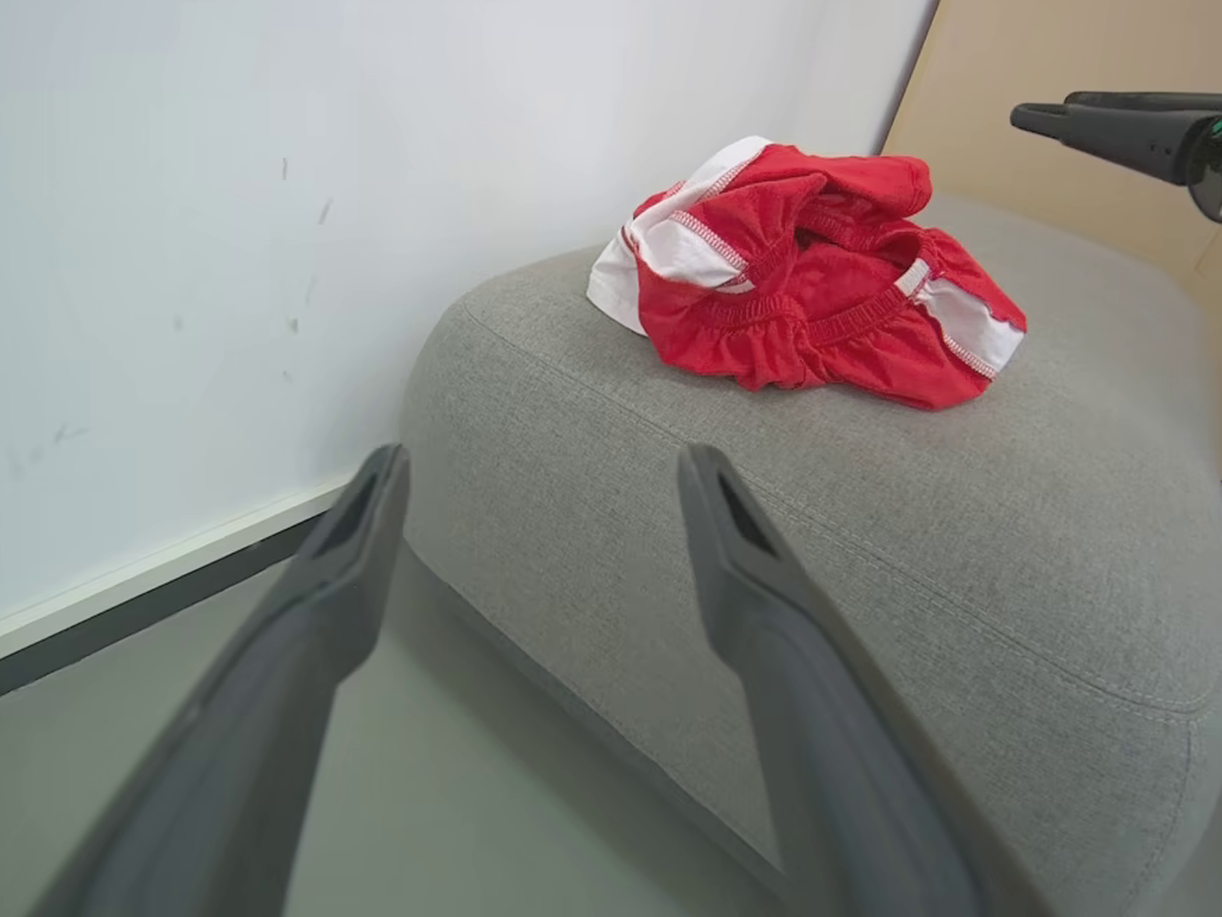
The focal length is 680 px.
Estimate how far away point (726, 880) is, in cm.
50.7
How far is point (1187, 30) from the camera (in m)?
1.03
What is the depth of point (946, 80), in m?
1.27
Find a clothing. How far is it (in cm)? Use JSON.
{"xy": [776, 272], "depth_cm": 41.2}
